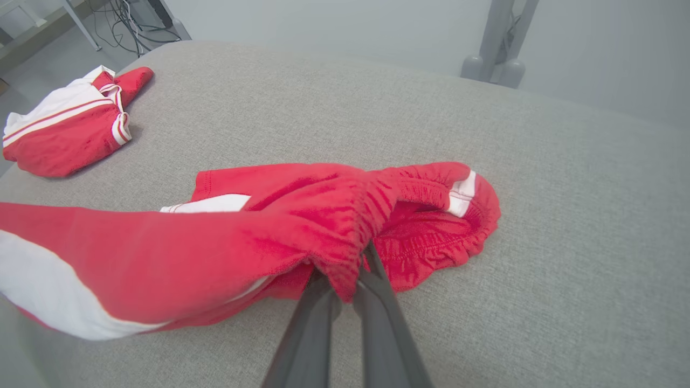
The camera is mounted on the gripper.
Depth reading at the spot at pixel (208, 23) in cm? No need to be exact. Say it as you would aloud. -> Seventy-eight centimetres.
From the spot at pixel (469, 185), how far is the spot at pixel (123, 371) in cm? No need to be exact. Say it as you would aloud. -> Twenty-eight centimetres.
The spot at pixel (271, 149) vs the spot at pixel (572, 289): how much deeper into the scene is the first in cm? No need to be exact. Say it as you would aloud. -> Ten centimetres.
Depth to the spot at pixel (469, 185), please. (Unit: cm) No need to be exact. Say it as you would aloud. -> Eighteen centimetres.
